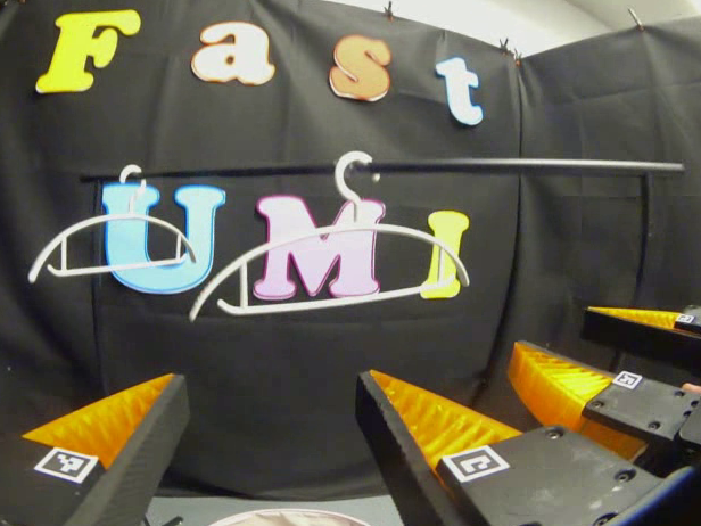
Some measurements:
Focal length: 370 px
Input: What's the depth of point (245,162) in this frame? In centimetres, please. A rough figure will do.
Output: It's about 89 cm away.
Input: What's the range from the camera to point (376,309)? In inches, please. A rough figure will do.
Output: I'd say 40 in.
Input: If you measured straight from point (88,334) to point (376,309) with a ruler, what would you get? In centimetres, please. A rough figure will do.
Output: It comes to 80 cm.
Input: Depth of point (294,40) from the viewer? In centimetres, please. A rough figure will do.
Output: It's roughly 88 cm from the lens.
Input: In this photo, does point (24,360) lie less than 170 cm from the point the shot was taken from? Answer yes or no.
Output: yes
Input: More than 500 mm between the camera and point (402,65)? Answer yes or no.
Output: yes
